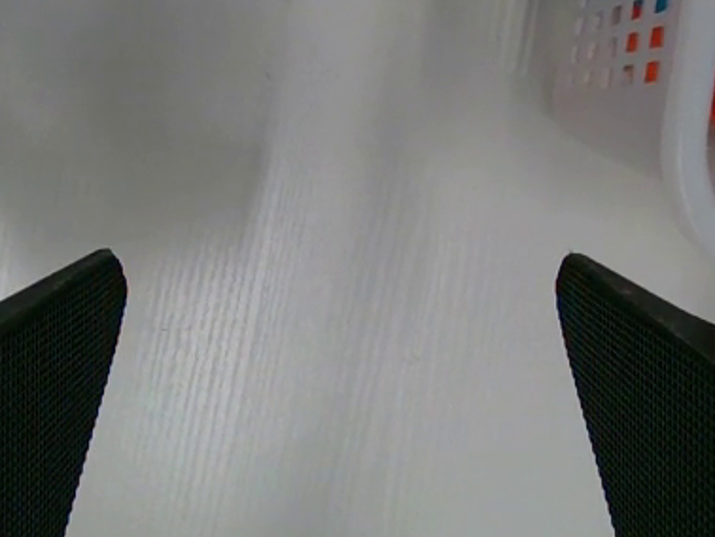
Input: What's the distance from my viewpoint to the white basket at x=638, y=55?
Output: approximately 0.224m
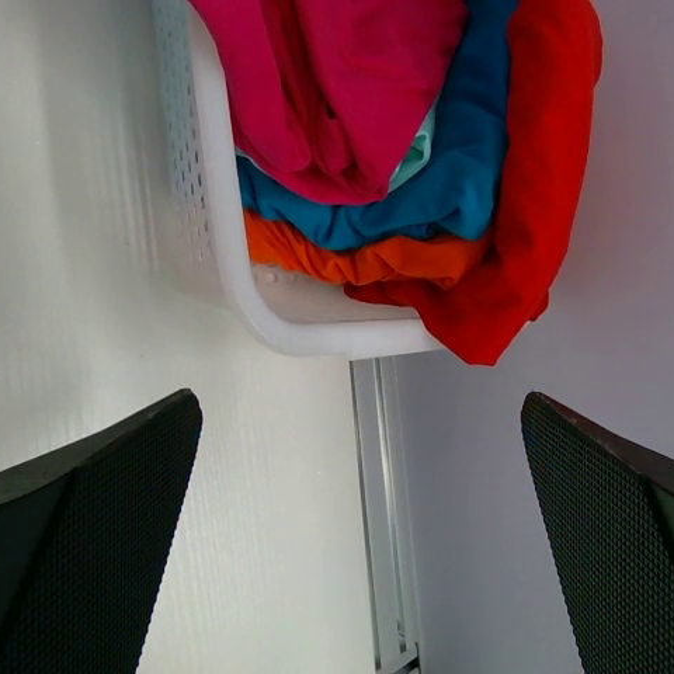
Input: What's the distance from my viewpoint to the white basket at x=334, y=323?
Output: approximately 0.246m
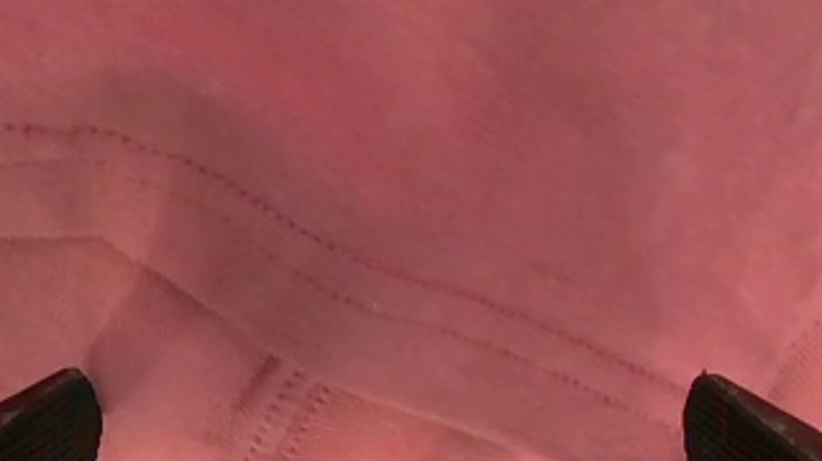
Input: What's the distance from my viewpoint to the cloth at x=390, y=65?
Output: approximately 0.144m
